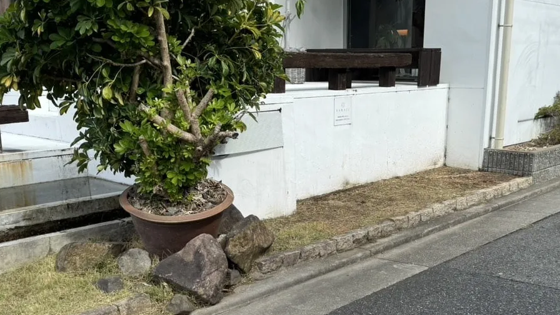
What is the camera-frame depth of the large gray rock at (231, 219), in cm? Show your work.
Edges: (217, 232), (240, 211)
Physical size across the view ~ 25.8 cm
Size in pixels = sqrt((240 - 217)**2 + (232 - 211)**2) = 31 px
Focal length ~ 640 px
Distance from the camera = focal length * physical size / size in pixels = 640 * 25.8 / 31 = 532.6 cm
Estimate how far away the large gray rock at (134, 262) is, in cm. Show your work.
Edges: (117, 262), (152, 262)
Physical size across the view ~ 26.4 cm
Size in pixels = 152 - 117 = 35 px
Distance from the camera = focal length * physical size / size in pixels = 640 * 26.4 / 35 = 482.7 cm
